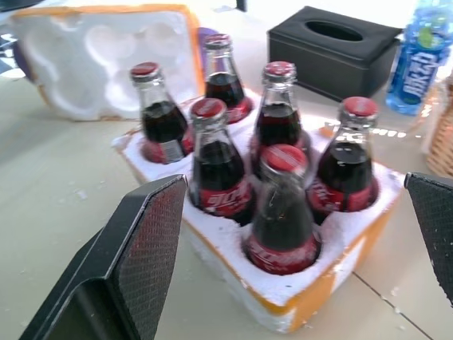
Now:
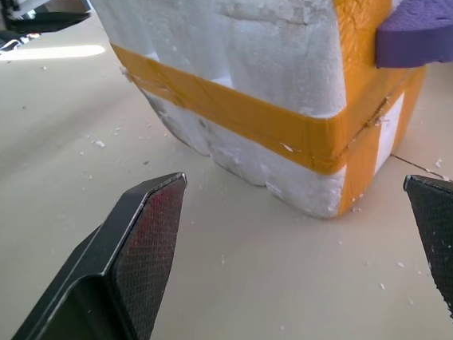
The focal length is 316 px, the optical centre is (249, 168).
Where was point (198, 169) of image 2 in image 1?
hidden
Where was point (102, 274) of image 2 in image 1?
on the gripper
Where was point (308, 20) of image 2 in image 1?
moved
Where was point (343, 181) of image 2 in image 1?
[292, 316]
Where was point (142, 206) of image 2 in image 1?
on the gripper
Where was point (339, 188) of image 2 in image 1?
[288, 320]
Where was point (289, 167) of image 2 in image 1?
[245, 291]
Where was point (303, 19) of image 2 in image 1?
moved
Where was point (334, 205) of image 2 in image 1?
[284, 328]
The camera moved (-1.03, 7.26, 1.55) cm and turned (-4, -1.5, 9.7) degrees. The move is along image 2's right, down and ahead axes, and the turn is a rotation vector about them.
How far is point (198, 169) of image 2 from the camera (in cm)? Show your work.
Same point in image 1: hidden, so can't triangulate
Estimated depth ~ 33.0 cm
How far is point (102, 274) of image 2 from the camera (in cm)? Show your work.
Same point in image 1: it moves with the camera, so can't triangulate
Estimated depth ~ 5.7 cm
